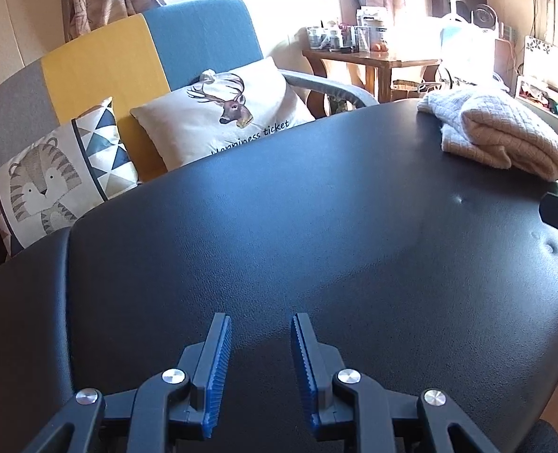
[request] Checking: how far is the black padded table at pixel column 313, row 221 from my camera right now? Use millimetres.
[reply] 341 millimetres
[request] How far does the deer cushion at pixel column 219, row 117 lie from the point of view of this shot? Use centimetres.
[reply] 77.0 centimetres
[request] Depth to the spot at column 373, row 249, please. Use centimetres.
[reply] 30.0 centimetres
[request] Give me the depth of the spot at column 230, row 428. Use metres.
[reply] 0.182 metres
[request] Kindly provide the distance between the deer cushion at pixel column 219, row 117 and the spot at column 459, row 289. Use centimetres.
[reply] 73.0 centimetres
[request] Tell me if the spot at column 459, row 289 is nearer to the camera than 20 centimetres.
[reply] no
